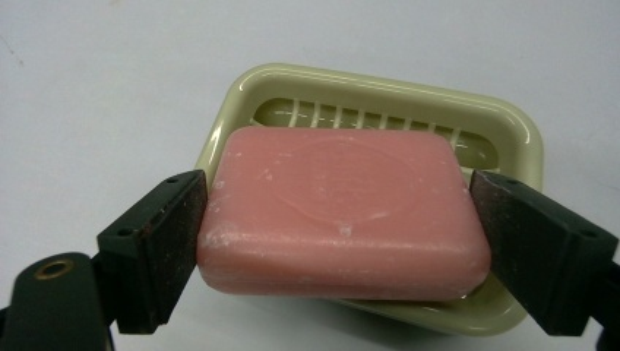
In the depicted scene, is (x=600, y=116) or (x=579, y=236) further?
(x=600, y=116)

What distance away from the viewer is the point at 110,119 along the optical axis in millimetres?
177

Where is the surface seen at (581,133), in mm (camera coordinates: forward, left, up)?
(145, -125, 19)

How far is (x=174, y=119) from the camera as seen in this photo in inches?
6.79

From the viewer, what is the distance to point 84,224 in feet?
0.509

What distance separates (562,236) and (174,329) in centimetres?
13.8

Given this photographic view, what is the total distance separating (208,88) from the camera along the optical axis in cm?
17.8

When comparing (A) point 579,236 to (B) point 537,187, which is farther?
(B) point 537,187

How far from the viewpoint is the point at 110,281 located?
2.50 inches

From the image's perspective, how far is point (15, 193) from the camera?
0.545ft

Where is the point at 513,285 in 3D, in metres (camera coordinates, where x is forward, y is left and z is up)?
(0.074, -0.048, -0.026)

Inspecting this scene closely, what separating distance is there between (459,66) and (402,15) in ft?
0.151

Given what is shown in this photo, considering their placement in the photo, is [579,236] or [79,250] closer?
[579,236]

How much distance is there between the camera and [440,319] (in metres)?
0.097

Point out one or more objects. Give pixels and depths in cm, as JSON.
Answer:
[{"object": "pale green plastic soap dish", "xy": [511, 138], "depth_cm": 11.6}]

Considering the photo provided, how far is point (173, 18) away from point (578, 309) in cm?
23.4

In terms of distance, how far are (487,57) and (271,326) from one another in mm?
169

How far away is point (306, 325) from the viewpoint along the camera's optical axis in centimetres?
12.8
